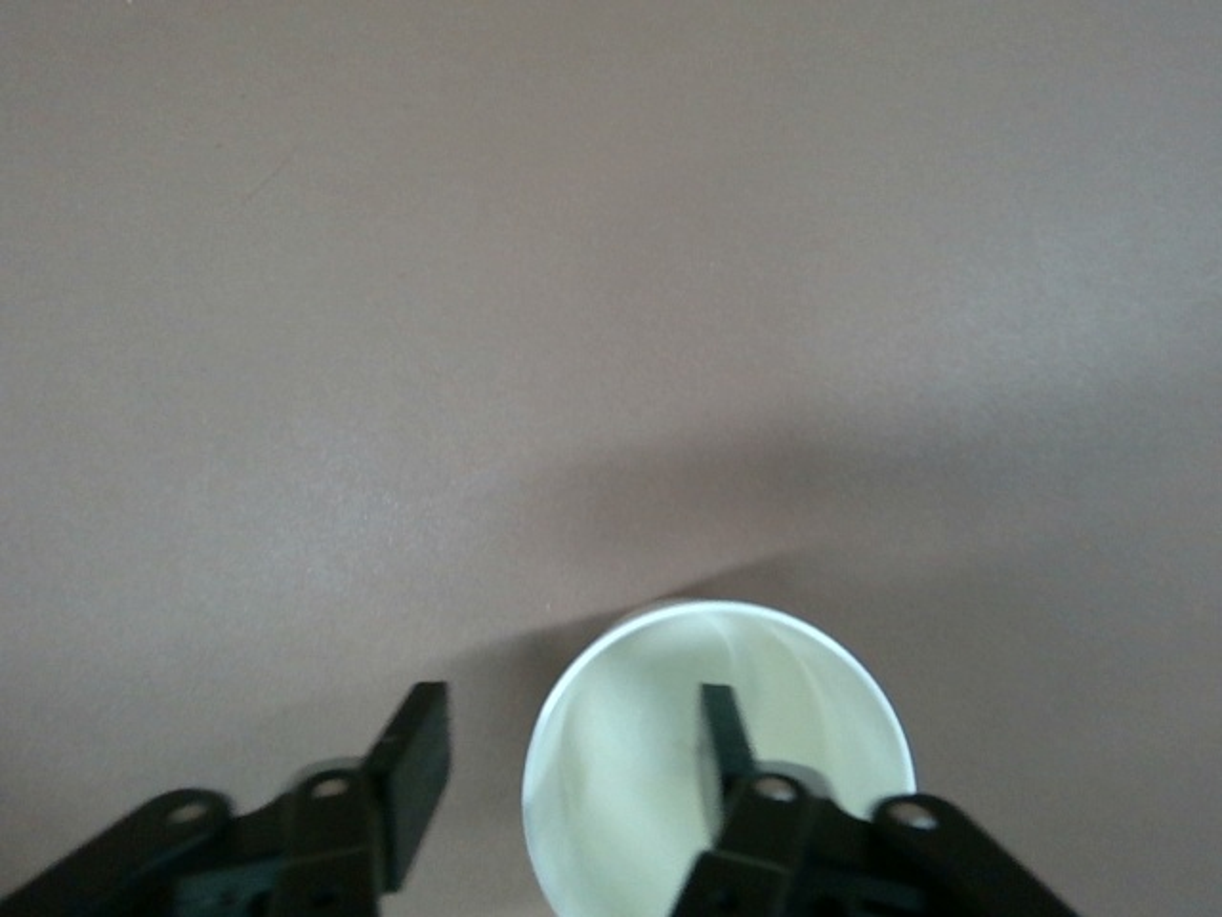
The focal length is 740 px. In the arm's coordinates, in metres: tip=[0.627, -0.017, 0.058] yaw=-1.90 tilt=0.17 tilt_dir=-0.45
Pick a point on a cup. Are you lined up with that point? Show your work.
Cup: at (638, 767)
Going straight down, the gripper lands at: (575, 715)
Gap right in the picture ≈ 0.016 m
Gap up in the picture ≈ -0.020 m
Picture right, in the arm's axes = (cos(yaw), sin(yaw)) = (cos(-1.90), sin(-1.90)) = (-0.323, -0.946)
Picture up, in the arm's axes = (-sin(yaw), cos(yaw)) = (0.946, -0.323)
Move = gap right × picture right + gap up × picture up = 0.016 × (-0.323, -0.946) + (-0.020) × (0.946, -0.323) = (-0.024, -0.009) m
New position = tip + move = (0.627, -0.017) + (-0.024, -0.009) = (0.603, -0.026) m
Distance to move = √((-0.024)² + (-0.009)²) = 0.026 m
Lined up (within 0.02 m)? 0.026 ≥ 0.02, so no
